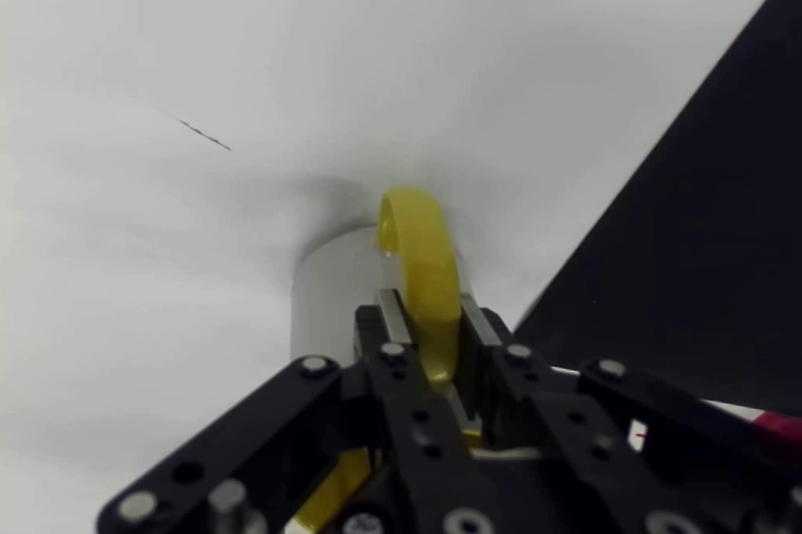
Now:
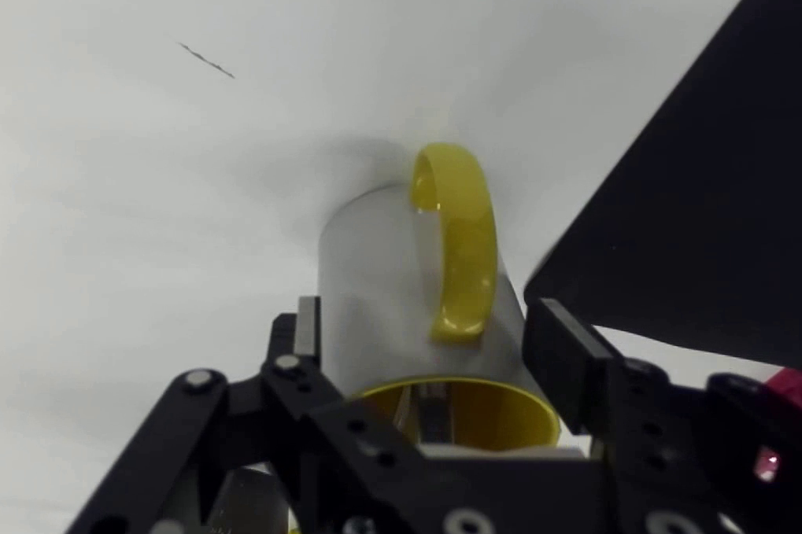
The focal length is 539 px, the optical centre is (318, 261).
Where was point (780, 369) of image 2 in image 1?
[761, 412]
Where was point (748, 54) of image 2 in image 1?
[710, 132]
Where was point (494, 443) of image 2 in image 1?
hidden
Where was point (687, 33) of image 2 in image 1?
[652, 113]
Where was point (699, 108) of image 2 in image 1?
[667, 178]
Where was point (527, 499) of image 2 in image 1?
on the gripper
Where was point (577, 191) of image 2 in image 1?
[556, 250]
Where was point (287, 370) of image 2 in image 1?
on the gripper
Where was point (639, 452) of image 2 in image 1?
on the gripper
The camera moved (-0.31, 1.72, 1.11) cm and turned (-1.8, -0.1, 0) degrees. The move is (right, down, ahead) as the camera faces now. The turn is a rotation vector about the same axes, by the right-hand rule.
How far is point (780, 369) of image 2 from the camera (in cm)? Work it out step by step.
In image 1: (761, 412)
Lens distortion: small
Corrected for the turn = (761, 412) rotated by (1.8, 0.1, 0) degrees = (759, 394)
Disparity in y = 394 - 369 = 25 px
Pixels from centre = 394 - 261 = 133 px
Depth = (focal length * move down - pixels from centre * move ahead) / disparity = (539 * 1.72 - 133 * 1.11) / 25 = (927.08 - 147.63) / 25 = 779.45 / 25 = 31.2 cm
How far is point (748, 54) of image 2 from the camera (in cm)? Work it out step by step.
In image 1: (710, 132)
Lens distortion: small
Corrected for the turn = (710, 132) rotated by (1.8, 0.1, 0) degrees = (715, 114)
Disparity in y = 114 - 54 = 60 px
Pixels from centre = 114 - 261 = -147 px
Depth = (focal length * move down - pixels from centre * move ahead) / disparity = (539 * 1.72 - (-147) * 1.11) / 60 = (927.08 - (-163.17)) / 60 = 1090.25 / 60 = 18.2 cm
